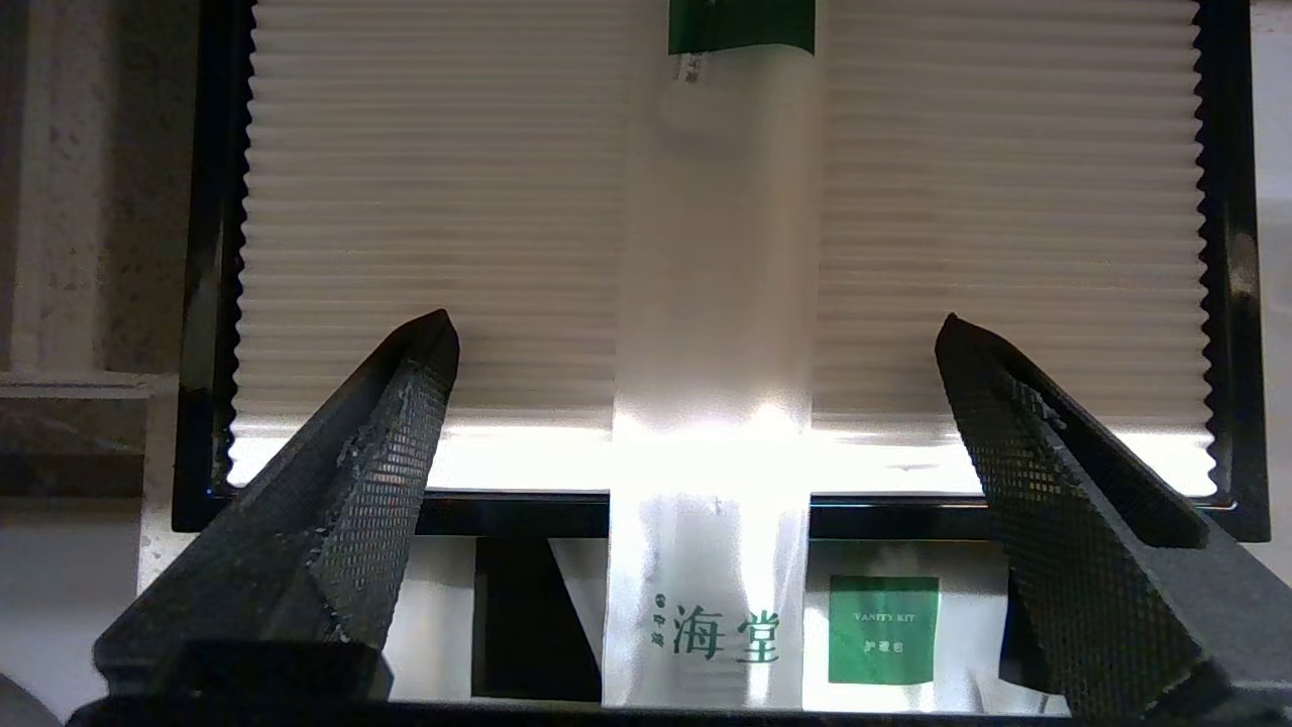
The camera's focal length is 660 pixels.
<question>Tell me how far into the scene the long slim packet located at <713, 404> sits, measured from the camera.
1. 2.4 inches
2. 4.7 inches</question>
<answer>2. 4.7 inches</answer>
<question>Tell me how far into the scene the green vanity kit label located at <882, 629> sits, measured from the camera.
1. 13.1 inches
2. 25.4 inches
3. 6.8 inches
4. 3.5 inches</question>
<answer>3. 6.8 inches</answer>
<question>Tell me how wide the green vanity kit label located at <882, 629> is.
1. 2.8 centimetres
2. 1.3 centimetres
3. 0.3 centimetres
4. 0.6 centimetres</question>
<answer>1. 2.8 centimetres</answer>
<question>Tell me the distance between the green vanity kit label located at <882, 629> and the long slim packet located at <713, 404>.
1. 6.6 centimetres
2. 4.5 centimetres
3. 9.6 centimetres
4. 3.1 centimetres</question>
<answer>3. 9.6 centimetres</answer>
